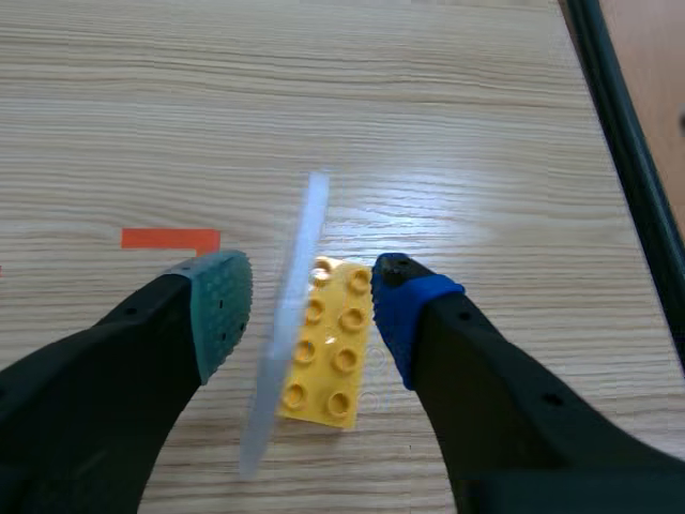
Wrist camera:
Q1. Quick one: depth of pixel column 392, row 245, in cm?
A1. It's about 22.2 cm away.

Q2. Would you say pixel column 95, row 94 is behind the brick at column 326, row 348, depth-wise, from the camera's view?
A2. yes

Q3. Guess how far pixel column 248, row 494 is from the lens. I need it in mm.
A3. Approximately 168 mm.

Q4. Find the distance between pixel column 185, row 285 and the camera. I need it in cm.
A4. Roughly 8.6 cm from the viewpoint.

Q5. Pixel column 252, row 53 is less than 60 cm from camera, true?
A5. yes

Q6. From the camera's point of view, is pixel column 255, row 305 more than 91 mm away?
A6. yes

